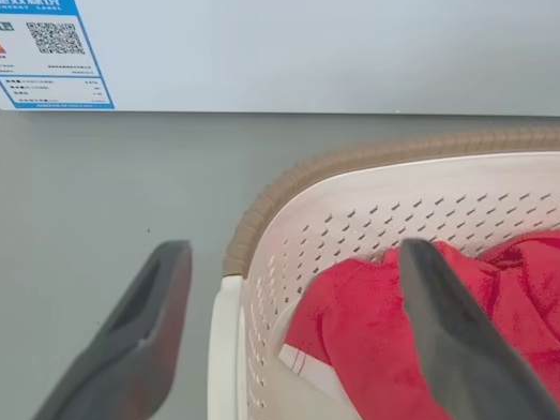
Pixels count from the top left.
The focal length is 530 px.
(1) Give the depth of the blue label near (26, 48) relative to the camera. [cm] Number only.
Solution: 34.5
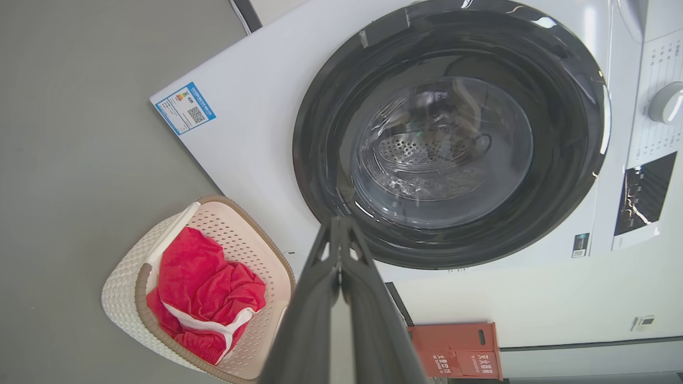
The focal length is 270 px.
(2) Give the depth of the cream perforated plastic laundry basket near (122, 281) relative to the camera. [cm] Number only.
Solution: 37.1
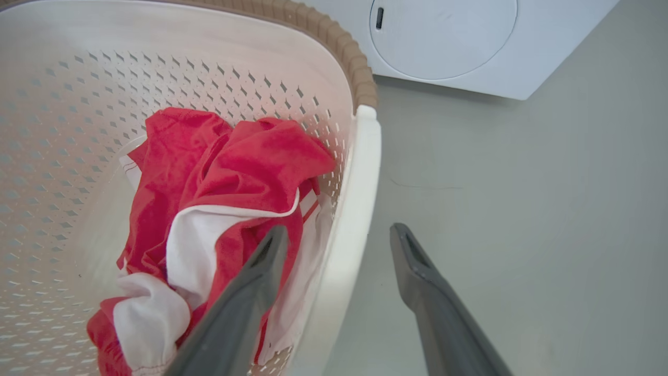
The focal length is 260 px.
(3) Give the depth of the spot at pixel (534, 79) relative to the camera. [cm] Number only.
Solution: 24.8
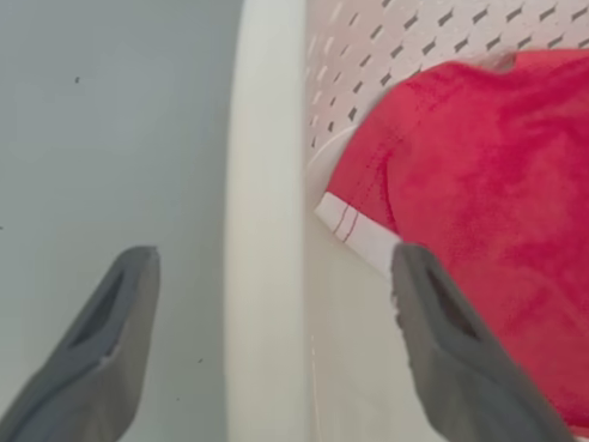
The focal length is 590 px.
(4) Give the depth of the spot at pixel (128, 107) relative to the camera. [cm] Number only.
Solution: 25.9
